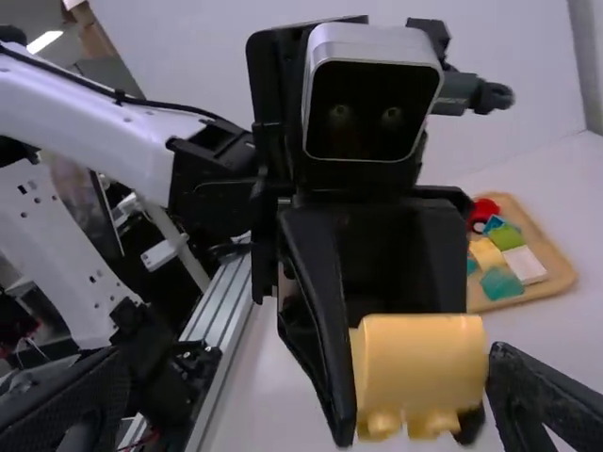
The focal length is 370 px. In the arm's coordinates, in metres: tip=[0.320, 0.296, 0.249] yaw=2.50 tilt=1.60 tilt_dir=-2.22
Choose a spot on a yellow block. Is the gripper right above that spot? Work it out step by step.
Yellow block: pixel (419, 372)
Going straight down, the gripper lands at: (327, 402)
Offset right in the picture: about 0.026 m
Offset up in the picture: about -0.004 m
Picture right, in the arm's axes = (cos(yaw), sin(yaw)) = (cos(2.50), sin(2.50)) = (-0.801, 0.598)
Picture up, in the arm's axes = (-sin(yaw), cos(yaw)) = (-0.598, -0.801)
Move = offset right * picture right + offset up * picture up = 0.026 * (-0.801, 0.598) + (-0.004) * (-0.598, -0.801) = (-0.018, 0.019) m
Goal = tip + move = (0.320, 0.296) + (-0.018, 0.019) = (0.302, 0.315) m
Length of the move = sqrt((-0.018)^2 + 0.019^2) = 0.026 m
Lined up (within 0.02 m)? 0.026 >= 0.02, so no
